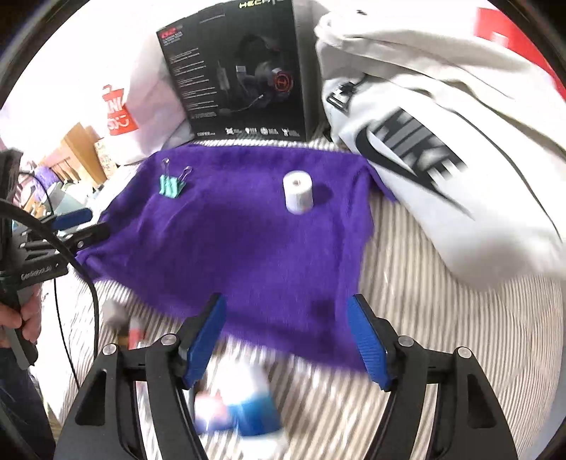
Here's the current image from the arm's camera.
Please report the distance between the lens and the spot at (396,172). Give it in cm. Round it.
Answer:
Around 18 cm.
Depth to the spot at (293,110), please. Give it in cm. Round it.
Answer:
Depth: 26 cm.
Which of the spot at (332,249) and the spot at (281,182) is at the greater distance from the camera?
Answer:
The more distant is the spot at (281,182).
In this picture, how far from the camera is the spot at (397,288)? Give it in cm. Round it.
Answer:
The camera is 18 cm from the spot at (397,288).
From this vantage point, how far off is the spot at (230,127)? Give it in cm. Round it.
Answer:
Maybe 31 cm.
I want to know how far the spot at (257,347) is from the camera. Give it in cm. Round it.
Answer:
The depth is 17 cm.
